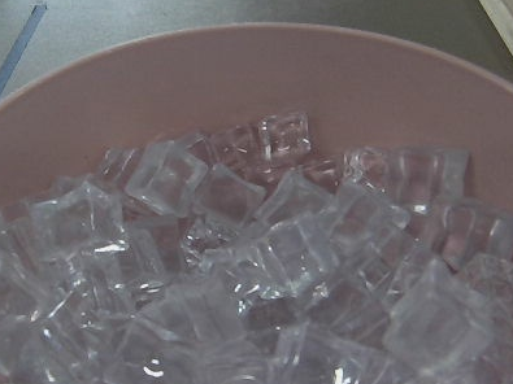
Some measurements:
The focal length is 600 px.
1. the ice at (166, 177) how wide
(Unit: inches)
1.0 inches.
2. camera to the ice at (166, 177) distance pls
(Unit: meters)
0.238 meters.
